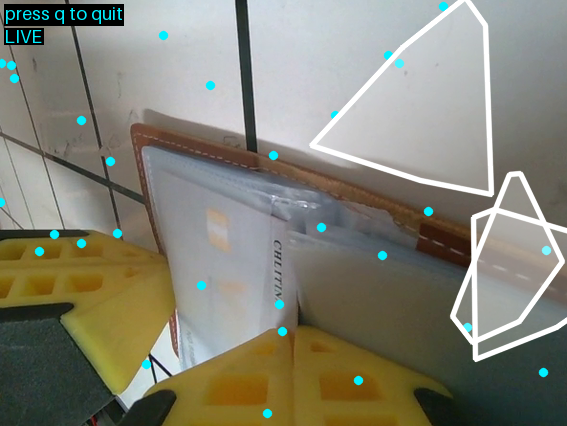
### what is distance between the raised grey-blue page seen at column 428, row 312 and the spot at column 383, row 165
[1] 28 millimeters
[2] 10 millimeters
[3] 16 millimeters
1

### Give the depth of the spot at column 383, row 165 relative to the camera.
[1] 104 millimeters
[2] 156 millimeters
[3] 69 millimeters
3

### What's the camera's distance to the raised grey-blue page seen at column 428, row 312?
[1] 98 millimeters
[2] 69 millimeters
2

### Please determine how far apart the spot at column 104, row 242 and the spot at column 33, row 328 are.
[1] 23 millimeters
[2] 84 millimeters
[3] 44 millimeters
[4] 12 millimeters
3

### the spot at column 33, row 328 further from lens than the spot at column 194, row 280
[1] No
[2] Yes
1

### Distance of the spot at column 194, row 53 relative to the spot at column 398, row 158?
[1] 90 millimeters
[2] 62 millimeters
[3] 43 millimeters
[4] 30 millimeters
2

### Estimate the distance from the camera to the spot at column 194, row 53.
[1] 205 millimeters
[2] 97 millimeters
2

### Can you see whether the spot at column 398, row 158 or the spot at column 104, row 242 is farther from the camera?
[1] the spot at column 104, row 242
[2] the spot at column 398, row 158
1

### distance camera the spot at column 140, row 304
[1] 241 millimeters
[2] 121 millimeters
2

